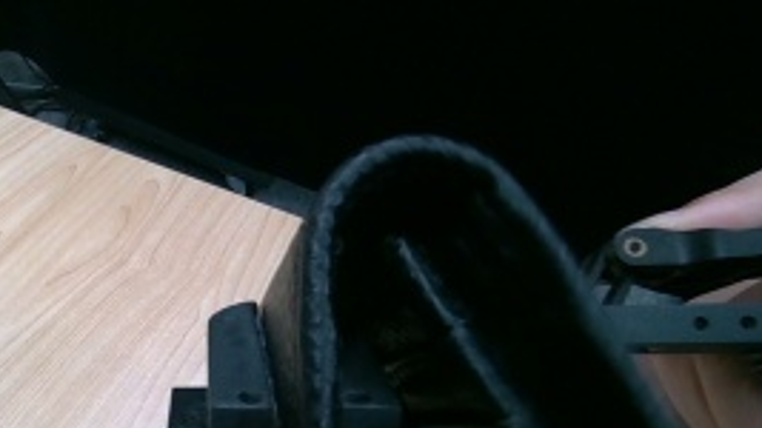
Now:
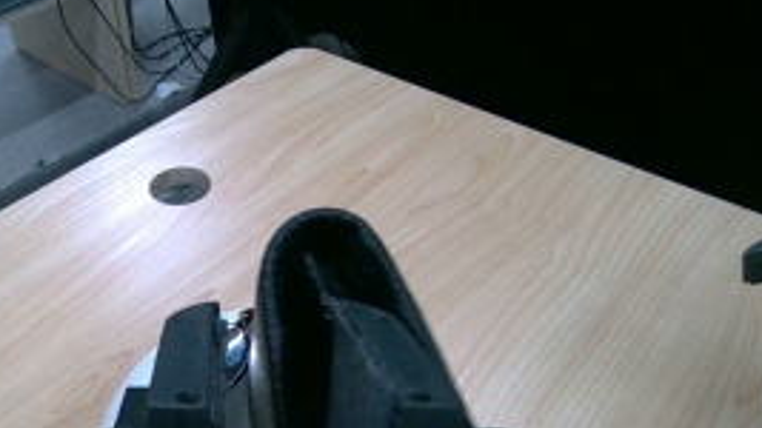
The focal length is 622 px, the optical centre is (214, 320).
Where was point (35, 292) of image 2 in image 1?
out of view
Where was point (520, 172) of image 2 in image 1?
[166, 222]
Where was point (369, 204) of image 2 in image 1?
[1, 276]
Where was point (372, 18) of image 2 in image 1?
[52, 36]
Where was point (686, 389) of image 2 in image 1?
out of view
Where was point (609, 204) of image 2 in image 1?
[250, 248]
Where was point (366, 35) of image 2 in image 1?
[50, 54]
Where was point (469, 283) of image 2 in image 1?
[114, 361]
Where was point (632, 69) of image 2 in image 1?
[288, 91]
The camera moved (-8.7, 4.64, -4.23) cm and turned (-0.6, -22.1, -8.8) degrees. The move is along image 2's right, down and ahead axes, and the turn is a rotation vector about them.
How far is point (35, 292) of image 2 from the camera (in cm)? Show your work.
Same point in image 1: out of view, so can't triangulate
Estimated depth ≈ 42.7 cm
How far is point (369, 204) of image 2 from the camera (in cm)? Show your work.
Same point in image 1: (1, 276)
Lens distortion: small
With the camera's turn undone = (1, 276) rotated by (0.6, 22.1, 8.8) degrees = (257, 259)
Disparity in x = 257 − 369 = -112 px
Pixels from centre = 257 − 214 = 43 px
Depth = (focal length × move right − pixels from centre × move ahead) / disparity = (622 × (-8.7) − 43 × (-4.23)) / (-112) = (-5411.4 − (-181.89)) / (-112) = -5229.51 / (-112) = 46.7 cm
